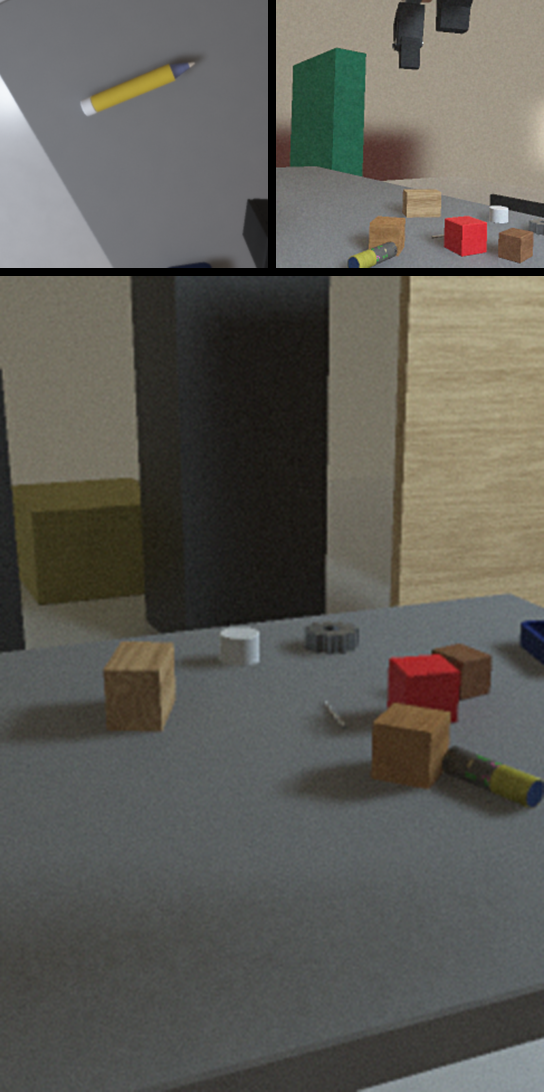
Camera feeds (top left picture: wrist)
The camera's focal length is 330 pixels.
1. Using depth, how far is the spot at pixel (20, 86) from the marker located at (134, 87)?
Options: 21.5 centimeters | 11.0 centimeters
11.0 centimeters
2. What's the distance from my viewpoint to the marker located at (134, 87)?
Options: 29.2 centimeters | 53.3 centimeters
29.2 centimeters
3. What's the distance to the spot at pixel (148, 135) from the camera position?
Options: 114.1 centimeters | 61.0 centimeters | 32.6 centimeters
32.6 centimeters
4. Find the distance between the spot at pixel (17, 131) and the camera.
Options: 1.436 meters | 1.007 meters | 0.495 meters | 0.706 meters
1.007 meters
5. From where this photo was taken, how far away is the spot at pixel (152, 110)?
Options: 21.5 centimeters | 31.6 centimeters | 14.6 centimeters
31.6 centimeters
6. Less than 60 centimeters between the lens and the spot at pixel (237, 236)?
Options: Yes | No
Yes
